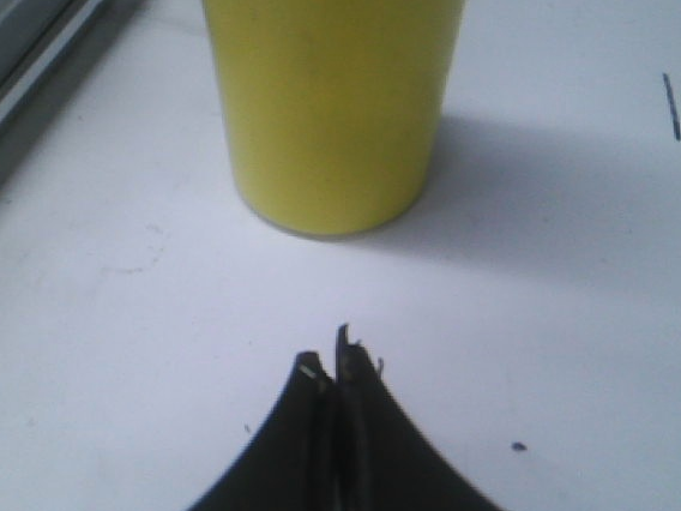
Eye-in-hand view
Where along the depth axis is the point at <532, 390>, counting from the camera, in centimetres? 14.9
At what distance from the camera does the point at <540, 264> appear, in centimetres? 17.3
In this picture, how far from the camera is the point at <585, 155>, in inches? 8.0
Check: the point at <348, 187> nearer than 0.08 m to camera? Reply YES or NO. NO.
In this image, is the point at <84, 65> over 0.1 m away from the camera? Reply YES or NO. YES.
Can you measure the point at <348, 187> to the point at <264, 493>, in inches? 3.8
